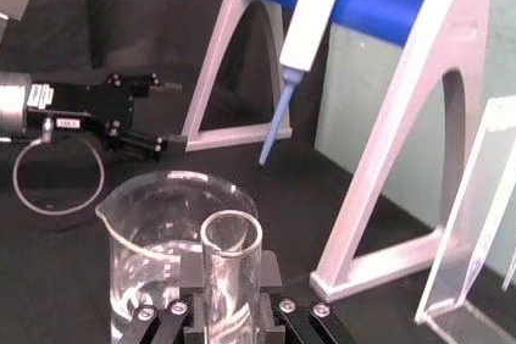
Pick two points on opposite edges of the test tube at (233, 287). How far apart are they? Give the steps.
Physical span ~ 1.6 cm
Edge pixels: (204, 287), (259, 287)
Span in the image = 259 - 204 = 55 px
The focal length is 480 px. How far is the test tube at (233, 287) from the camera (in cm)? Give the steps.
Depth = focal length * physical span / span in the image = 480 * 1.6 / 55 = 14.0 cm
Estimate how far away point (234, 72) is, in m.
1.012
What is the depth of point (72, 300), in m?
0.379
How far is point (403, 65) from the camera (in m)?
0.345
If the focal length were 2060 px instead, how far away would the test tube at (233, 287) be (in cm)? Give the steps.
Depth = focal length * physical span / span in the image = 2060 * 1.6 / 55 = 59.9 cm
